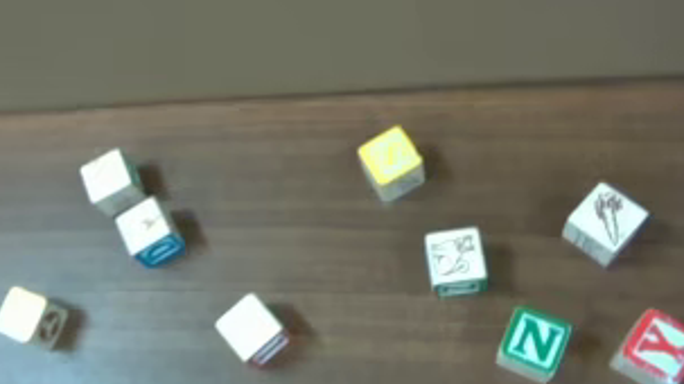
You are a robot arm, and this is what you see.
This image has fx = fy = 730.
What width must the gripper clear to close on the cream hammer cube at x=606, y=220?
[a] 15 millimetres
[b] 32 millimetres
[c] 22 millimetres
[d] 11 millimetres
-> [b]
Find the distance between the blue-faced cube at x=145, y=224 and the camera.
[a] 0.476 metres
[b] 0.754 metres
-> [a]
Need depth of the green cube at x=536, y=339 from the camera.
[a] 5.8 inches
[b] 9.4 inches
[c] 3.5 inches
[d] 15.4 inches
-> [d]
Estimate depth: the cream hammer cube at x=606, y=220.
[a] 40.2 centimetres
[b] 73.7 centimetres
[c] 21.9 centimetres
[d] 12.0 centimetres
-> [a]
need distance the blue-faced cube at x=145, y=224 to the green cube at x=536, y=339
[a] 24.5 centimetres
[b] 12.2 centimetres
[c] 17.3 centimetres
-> [a]
